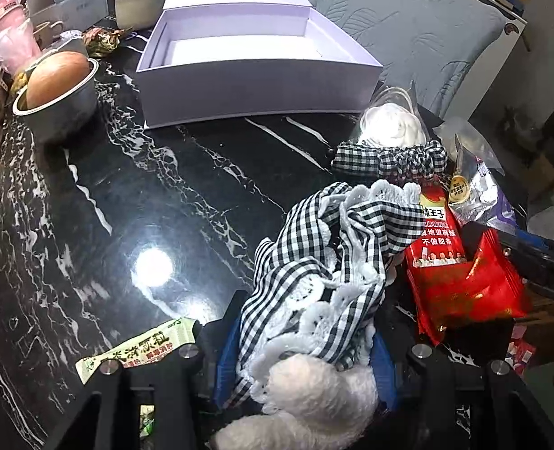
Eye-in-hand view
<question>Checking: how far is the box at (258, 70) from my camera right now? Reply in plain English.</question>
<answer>The depth is 20.2 cm.</answer>
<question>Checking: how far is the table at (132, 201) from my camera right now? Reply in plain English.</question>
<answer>The depth is 17.9 cm.</answer>
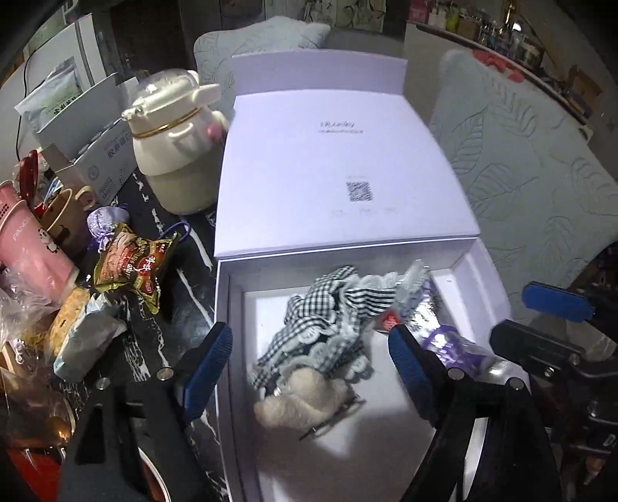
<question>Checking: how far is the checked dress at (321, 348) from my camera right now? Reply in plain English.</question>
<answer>The depth is 12.5 cm.</answer>
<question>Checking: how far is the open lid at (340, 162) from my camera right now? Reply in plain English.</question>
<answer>The depth is 19.1 cm.</answer>
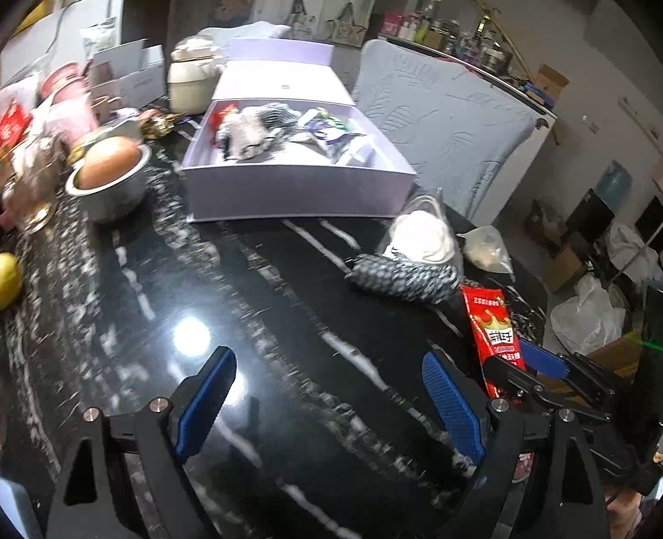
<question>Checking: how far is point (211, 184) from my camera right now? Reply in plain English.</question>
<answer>The depth is 20.1 cm.</answer>
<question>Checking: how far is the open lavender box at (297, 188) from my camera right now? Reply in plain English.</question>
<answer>The depth is 22.9 cm.</answer>
